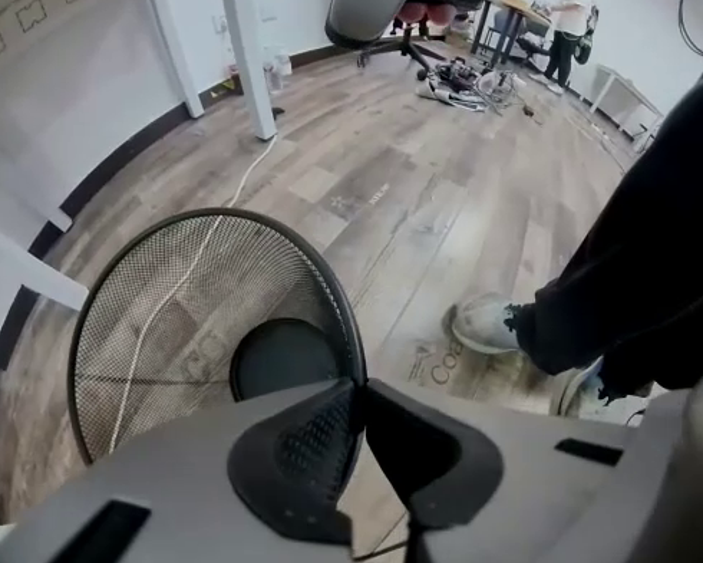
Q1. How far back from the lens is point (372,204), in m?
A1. It's 0.504 metres away.

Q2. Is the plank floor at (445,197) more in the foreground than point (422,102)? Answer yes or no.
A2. yes

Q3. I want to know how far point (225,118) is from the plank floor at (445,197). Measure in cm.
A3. About 92.8 centimetres, straight-line.

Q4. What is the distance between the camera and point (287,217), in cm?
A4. I'd say 48.5 centimetres.

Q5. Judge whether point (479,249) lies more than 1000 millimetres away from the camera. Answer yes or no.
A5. no

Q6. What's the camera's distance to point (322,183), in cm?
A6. Point (322,183) sits about 53.4 centimetres away.

